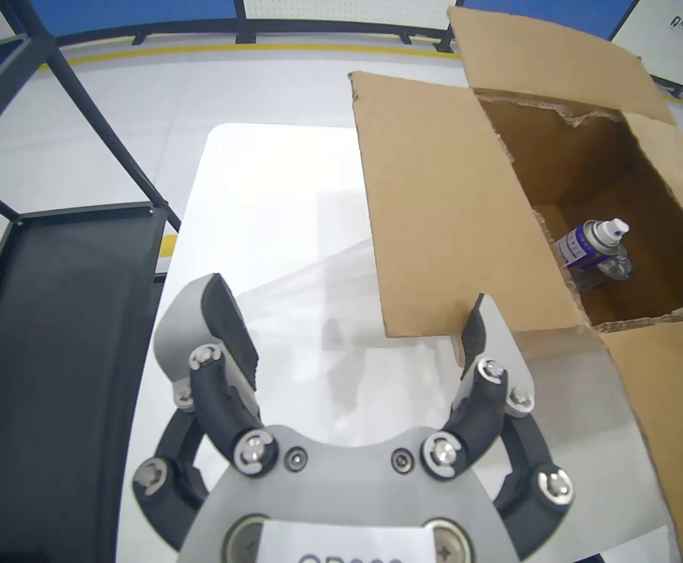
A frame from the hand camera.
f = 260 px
Taking the spray can at pixel (593, 246) as the reference, how far behind it is pixel (159, 56) in depth?

Around 51.3 inches, I think.

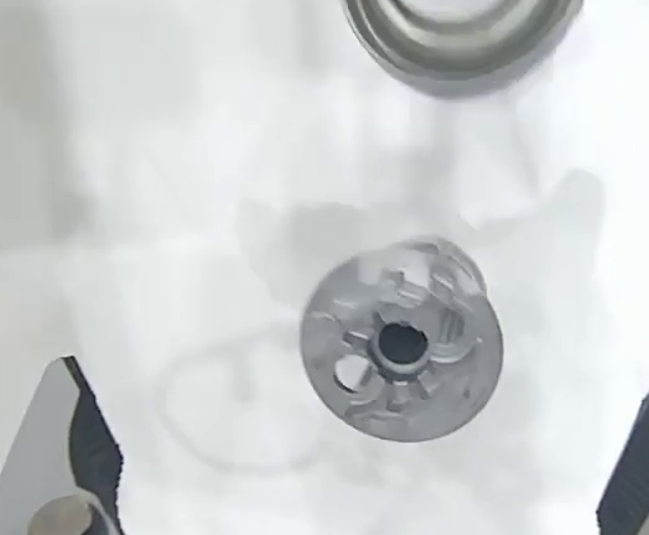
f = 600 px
Taking the metal spool at pixel (401, 365) as the reference, how far behind it is the table at pixel (119, 16) in depth?

Around 2.0 inches, I think.

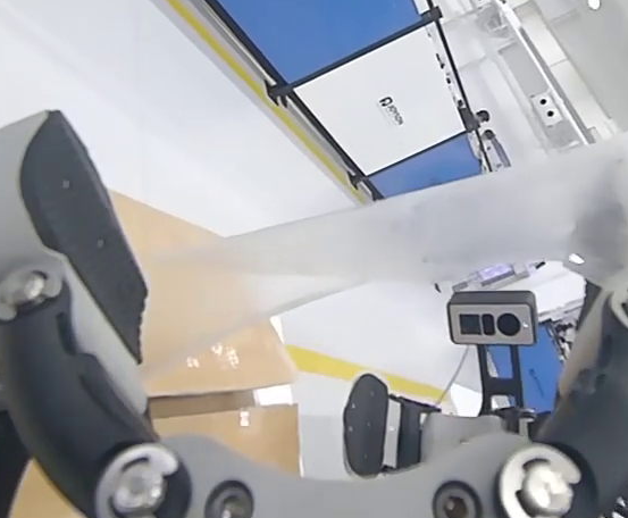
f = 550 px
Taking pixel (58, 242) as the reference, how far behind it is pixel (511, 133) in depth?

Around 239.2 inches, I think.

